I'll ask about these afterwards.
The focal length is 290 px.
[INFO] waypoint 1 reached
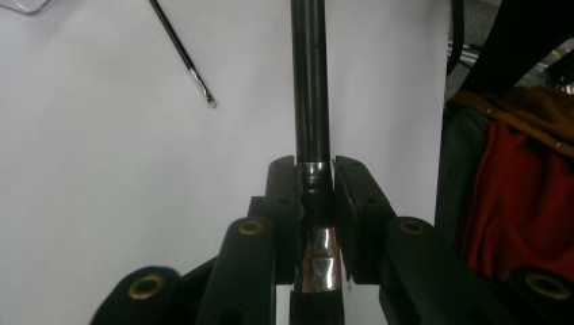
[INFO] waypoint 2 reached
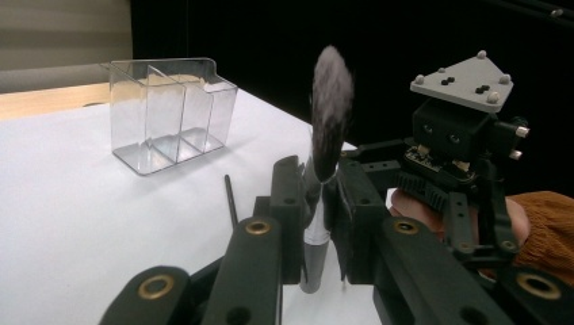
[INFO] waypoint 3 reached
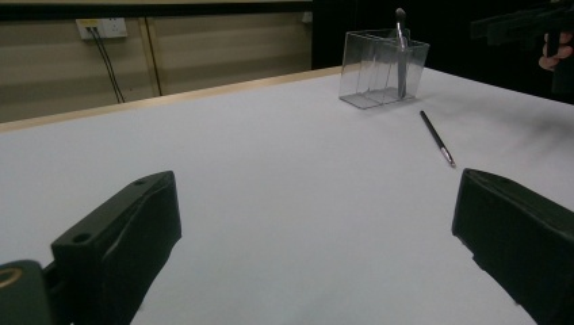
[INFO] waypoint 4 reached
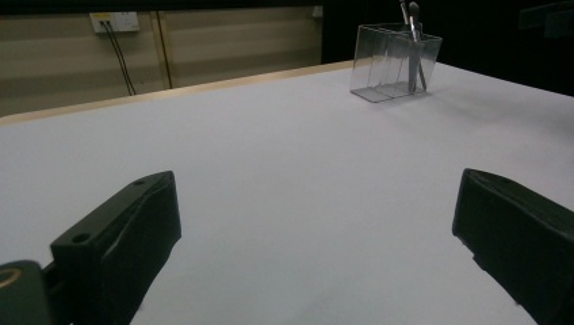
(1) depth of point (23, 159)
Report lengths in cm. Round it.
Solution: roughly 29 centimeters
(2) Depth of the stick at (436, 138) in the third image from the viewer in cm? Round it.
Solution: roughly 36 centimeters
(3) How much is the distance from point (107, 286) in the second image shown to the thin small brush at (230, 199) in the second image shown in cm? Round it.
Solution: roughly 13 centimeters
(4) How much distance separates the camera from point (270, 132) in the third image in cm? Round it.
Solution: roughly 37 centimeters
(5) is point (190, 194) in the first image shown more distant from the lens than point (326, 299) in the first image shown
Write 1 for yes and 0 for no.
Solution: 1
